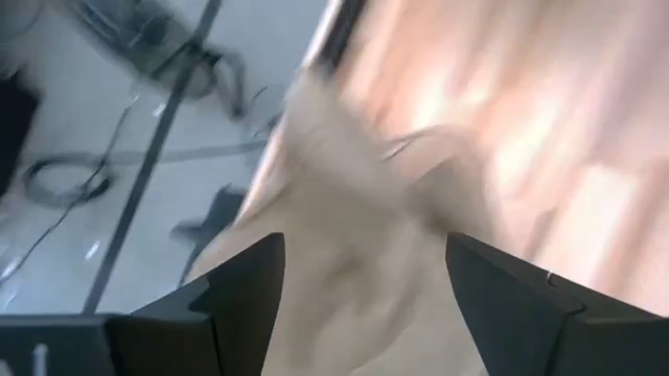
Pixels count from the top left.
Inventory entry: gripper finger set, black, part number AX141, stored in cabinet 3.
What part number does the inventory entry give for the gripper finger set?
The part number given is AX141.
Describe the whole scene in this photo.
A blurry view from above shows a crumpled beige item that looks like cloth, between two dark gripper fingers. It lies at the edge of a light brown surface with a wood-like look. To the left, lower down, is a pale tiled floor with dark cables on it.
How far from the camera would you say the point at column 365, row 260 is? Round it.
The picture puts the point at column 365, row 260 at a depth of 13 inches.
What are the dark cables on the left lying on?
The dark cables are lying on the pale tiled floor.
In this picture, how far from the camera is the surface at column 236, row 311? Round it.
From the viewpoint of this photo, the surface at column 236, row 311 is 3 inches away.
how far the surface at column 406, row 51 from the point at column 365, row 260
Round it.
The surface at column 406, row 51 and the point at column 365, row 260 are 8 inches apart.
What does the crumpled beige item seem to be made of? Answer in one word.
Fabric
